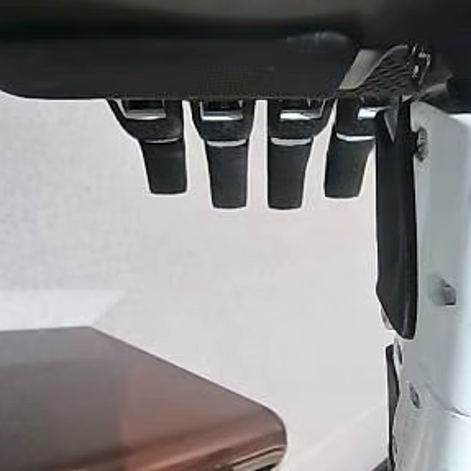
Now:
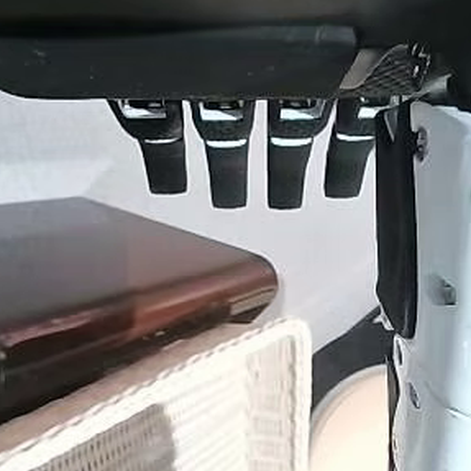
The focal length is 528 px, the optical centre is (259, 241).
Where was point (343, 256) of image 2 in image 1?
[348, 402]
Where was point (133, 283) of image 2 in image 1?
[129, 433]
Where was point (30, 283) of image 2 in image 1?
[22, 429]
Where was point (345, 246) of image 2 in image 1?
[350, 391]
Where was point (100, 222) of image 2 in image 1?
[104, 357]
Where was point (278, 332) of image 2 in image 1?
out of view
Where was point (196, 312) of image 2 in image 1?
out of view
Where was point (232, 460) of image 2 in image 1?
out of view
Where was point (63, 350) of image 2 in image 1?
out of view
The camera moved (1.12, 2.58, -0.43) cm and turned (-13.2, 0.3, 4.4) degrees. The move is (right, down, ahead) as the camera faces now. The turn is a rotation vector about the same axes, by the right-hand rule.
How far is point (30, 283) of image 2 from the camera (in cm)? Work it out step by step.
In image 1: (22, 429)
Lens distortion: small
Corrected for the turn = (22, 429) rotated by (13.2, -0.3, -4.4) degrees = (42, 317)
Shift in y = 317 - 283 = 34 px
Pixels from centre = 317 - 241 = 76 px
Depth = (focal length * move down - pixels from centre * move ahead) / shift = (528 * 2.58 - 76 * (-0.43)) / 34 = (1362.24 - (-32.68)) / 34 = 1394.92 / 34 = 41.0 cm
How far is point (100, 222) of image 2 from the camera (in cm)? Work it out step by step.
In image 1: (104, 357)
Lens distortion: small
Corrected for the turn = (104, 357) rotated by (13.2, -0.3, -4.4) degrees = (110, 245)
Shift in y = 245 - 222 = 23 px
Pixels from centre = 245 - 241 = 4 px
Depth = (focal length * move down - pixels from centre * move ahead) / shift = (528 * 2.58 - 4 * (-0.43)) / 23 = (1362.24 - (-1.72)) / 23 = 1363.96 / 23 = 59.3 cm
